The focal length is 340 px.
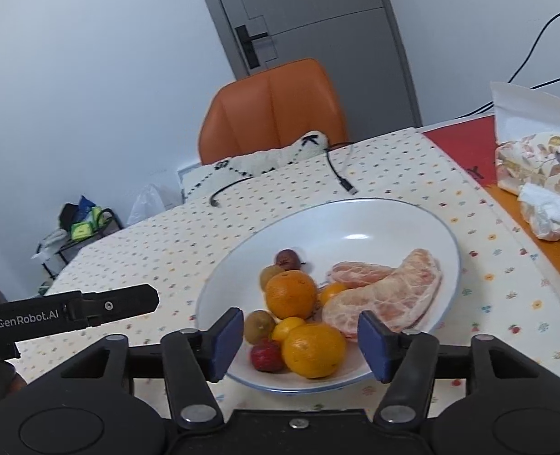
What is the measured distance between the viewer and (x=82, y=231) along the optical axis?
5.758ft

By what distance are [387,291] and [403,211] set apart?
0.303 feet

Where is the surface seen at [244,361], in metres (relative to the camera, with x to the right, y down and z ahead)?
(-0.025, 0.094, 0.226)

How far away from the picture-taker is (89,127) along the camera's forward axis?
1.702 m

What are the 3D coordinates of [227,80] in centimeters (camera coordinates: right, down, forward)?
(-28.0, -76.0, 163.7)

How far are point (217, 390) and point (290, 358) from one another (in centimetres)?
7.9

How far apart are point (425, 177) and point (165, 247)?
38.1 centimetres

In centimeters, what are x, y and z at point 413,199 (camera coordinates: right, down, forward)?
(15.0, -3.2, 36.1)

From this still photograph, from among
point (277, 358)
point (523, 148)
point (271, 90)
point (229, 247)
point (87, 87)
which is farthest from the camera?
point (87, 87)

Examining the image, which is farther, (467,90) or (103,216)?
(103,216)

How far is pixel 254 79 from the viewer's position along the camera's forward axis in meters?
0.990

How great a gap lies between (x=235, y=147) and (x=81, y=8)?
1428 mm

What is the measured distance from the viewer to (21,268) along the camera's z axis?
7.054 ft

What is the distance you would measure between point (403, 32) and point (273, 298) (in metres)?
1.703

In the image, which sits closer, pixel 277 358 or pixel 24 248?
pixel 277 358

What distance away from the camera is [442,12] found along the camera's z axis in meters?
0.992

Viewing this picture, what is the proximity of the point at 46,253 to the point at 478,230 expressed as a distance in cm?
227.6

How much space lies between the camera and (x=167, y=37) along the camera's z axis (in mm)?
1505

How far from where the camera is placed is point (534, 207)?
0.230 metres

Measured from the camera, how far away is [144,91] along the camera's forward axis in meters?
1.634

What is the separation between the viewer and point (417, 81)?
155.1 cm

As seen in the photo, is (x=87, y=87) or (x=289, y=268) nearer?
(x=289, y=268)

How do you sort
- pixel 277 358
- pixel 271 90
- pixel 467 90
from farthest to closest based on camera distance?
pixel 467 90
pixel 271 90
pixel 277 358
